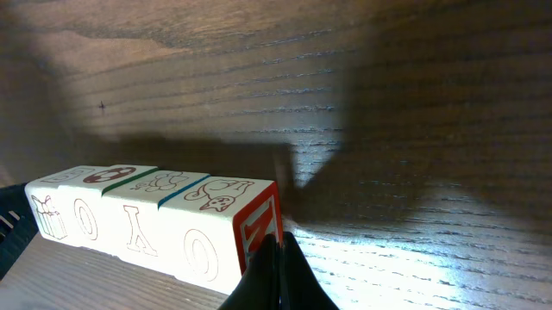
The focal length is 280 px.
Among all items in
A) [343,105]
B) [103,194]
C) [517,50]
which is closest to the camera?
[517,50]

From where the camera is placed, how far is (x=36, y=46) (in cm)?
14.4

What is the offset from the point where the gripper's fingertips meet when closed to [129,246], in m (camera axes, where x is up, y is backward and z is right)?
(0.000, -0.010, -0.054)

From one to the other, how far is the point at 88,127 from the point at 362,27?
0.459ft

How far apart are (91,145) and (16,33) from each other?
73 millimetres

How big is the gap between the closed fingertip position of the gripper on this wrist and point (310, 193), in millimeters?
25

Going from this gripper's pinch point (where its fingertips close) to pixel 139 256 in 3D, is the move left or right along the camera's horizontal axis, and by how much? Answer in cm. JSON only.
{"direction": "left", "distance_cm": 5.0}

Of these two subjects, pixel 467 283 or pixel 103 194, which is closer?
pixel 467 283

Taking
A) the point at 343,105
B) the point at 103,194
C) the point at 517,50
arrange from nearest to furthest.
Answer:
the point at 517,50 → the point at 343,105 → the point at 103,194

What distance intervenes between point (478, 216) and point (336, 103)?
0.167ft

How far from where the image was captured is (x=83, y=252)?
0.186 metres

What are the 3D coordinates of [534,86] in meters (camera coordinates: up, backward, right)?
(0.016, -0.065, 0.061)

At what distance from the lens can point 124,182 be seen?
0.372 ft

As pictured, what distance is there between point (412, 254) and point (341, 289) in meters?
0.031

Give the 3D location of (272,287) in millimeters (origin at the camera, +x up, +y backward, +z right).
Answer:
(-30, -63, 0)

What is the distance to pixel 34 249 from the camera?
0.726ft

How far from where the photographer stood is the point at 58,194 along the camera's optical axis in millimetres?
118

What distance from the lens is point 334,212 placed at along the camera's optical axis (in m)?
0.096

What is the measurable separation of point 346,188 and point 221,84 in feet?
0.187

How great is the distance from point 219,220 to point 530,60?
0.087m

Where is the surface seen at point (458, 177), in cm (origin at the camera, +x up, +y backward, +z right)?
(-0.7, -7.7, 5.1)

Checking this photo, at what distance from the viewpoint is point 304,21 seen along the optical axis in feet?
0.272

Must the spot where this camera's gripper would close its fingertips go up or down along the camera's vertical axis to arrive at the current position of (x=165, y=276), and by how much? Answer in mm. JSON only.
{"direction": "down", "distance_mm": 32}

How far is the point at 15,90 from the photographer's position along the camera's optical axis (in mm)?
166

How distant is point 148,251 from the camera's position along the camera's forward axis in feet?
0.329

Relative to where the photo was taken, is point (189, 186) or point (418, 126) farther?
point (189, 186)

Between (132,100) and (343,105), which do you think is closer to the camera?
(343,105)
